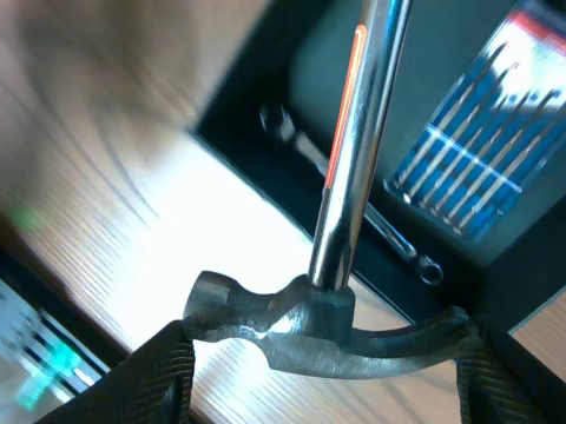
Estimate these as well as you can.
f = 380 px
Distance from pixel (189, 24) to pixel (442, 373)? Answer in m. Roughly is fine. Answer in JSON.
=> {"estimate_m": 0.32}
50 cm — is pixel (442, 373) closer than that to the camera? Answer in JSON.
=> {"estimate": true}
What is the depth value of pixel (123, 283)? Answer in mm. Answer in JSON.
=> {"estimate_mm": 339}
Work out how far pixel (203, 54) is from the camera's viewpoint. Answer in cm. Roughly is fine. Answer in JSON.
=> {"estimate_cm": 27}
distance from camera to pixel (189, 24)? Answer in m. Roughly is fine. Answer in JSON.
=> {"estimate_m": 0.27}
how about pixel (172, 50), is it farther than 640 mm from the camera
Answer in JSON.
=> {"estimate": false}
